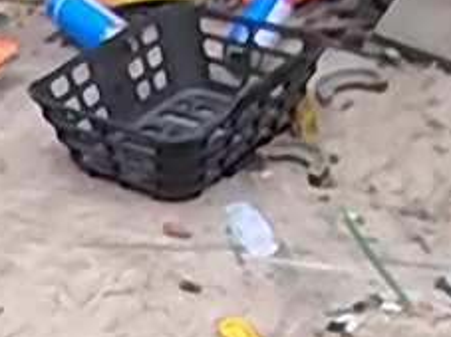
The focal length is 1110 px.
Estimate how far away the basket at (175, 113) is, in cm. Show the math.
Opposite edges: (79, 168), (301, 28)
Actual size ≈ 33.1 cm
Size in pixels = √((301 - 79)² + (168 - 28)²) = 262 px
Distance from the camera = focal length × actual size / size in pixels = 1110 × 33.1 / 262 = 140.2 cm
